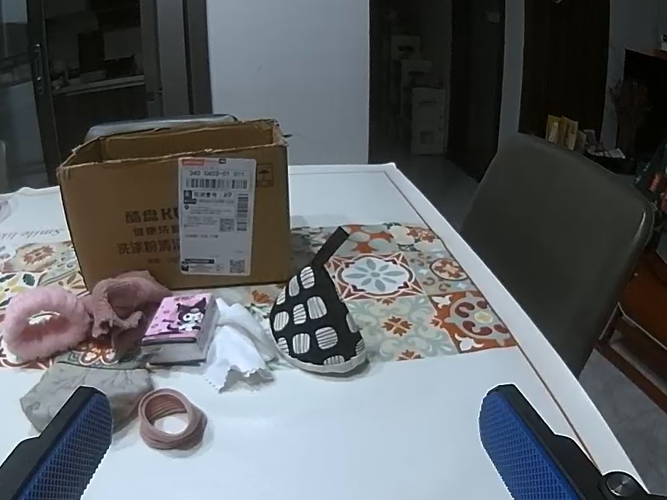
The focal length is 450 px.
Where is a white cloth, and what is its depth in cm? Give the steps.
Pixel: (241, 348)
Opposite edges: (210, 343), (277, 355)
Span in pixels = √((277 − 210)² + (355 − 343)²) = 68 px
Physical span ≈ 5.8 cm
Depth = focal length × physical span ÷ span in pixels = 450 × 5.8 ÷ 68 = 38.4 cm
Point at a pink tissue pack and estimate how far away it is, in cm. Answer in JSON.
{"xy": [180, 329], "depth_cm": 36.2}
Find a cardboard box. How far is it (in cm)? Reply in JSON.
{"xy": [124, 204], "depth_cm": 42.0}
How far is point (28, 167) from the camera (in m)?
1.768
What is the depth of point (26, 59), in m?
1.540
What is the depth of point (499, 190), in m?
0.621
